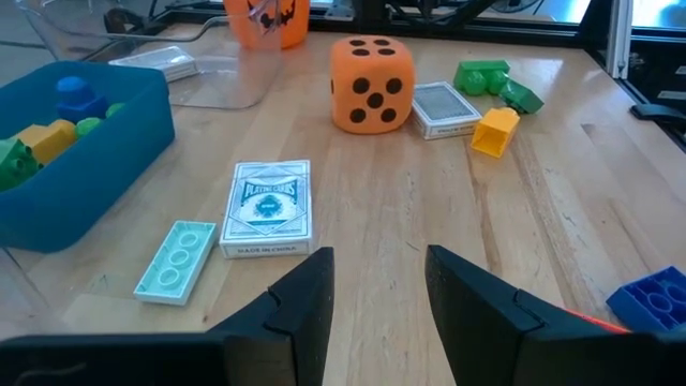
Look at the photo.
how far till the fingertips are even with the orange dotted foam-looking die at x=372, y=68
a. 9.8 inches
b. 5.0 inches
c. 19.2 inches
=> a
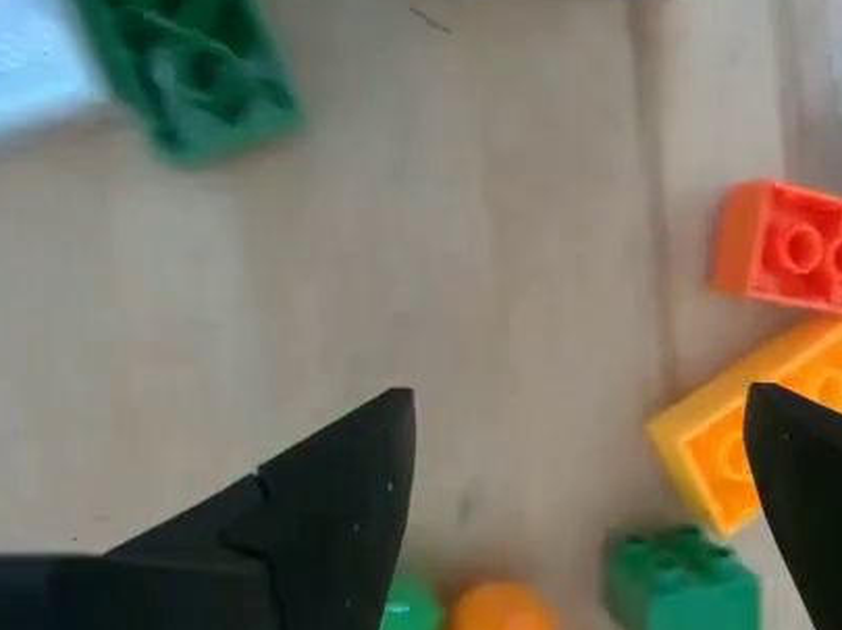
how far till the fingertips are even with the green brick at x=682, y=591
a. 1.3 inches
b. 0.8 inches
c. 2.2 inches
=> a
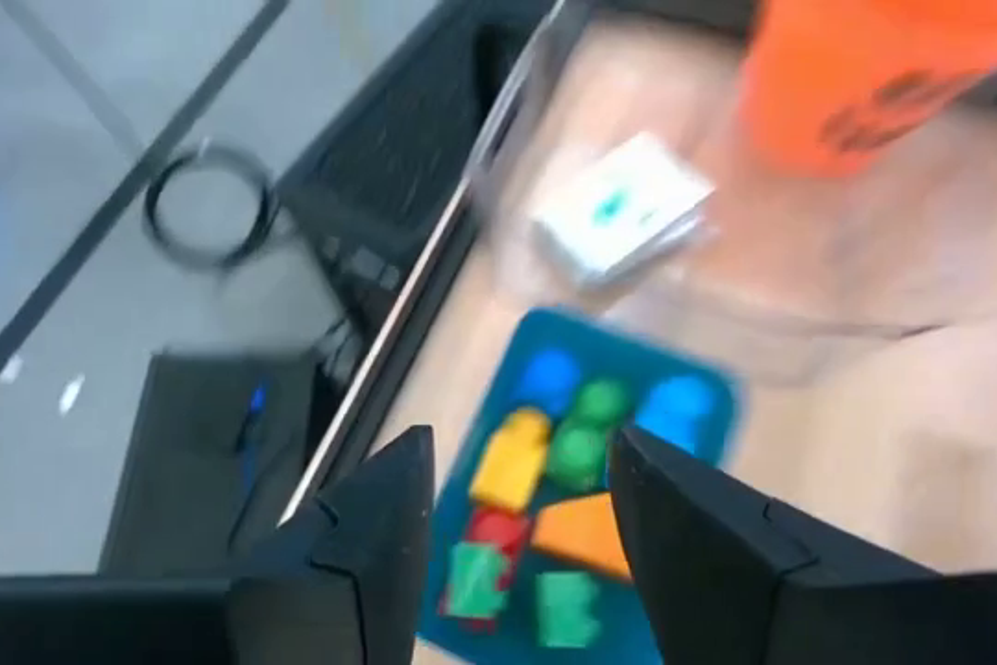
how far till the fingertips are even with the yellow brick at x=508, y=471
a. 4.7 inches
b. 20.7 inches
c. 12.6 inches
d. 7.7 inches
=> d
